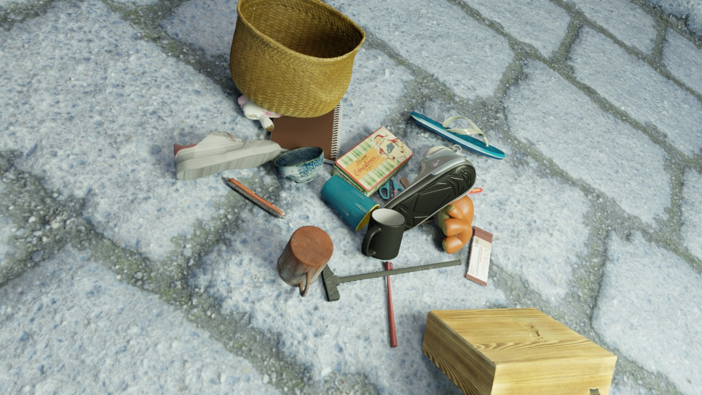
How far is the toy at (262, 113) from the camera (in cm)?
120.8
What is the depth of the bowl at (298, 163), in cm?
113.6
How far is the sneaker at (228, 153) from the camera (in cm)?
108.1
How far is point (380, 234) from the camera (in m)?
1.042
